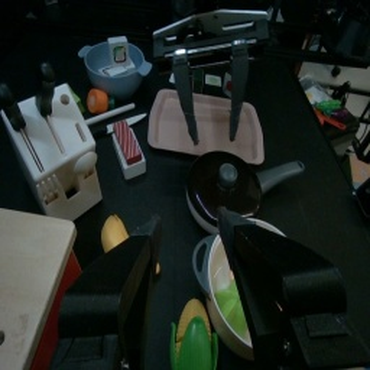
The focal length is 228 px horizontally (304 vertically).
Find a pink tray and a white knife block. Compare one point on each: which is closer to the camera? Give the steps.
Pink tray: at (202, 123), depth ≈ 44.6 cm
White knife block: at (51, 145), depth ≈ 23.4 cm
Comparison: 23.4 < 44.6
Answer: white knife block
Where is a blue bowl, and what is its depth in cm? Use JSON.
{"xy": [114, 87], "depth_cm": 43.3}
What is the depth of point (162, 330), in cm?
25.9
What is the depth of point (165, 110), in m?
0.457
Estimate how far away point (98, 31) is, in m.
0.595
